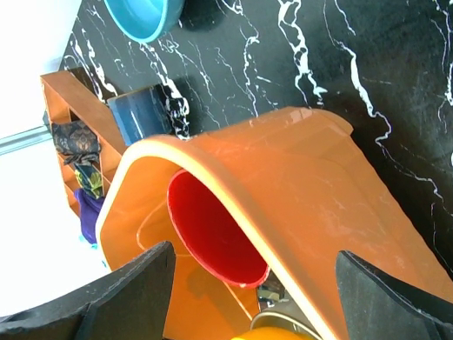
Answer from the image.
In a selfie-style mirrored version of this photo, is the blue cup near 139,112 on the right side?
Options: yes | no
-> yes
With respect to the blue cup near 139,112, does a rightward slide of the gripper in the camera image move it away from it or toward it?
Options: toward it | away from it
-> away from it
